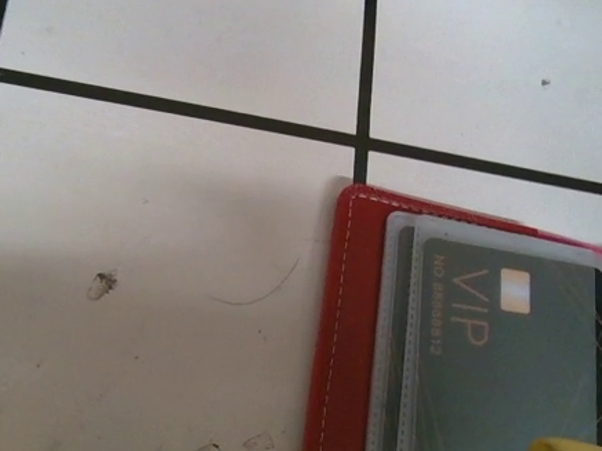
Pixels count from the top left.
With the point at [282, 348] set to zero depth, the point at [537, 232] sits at 1.1 in.
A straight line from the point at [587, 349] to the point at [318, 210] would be 3.1 in long.
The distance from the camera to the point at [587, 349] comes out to 5.8 in.
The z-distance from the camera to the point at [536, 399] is 5.5 in.
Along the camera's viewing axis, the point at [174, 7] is 5.9 in out.
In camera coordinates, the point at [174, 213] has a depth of 5.3 in.
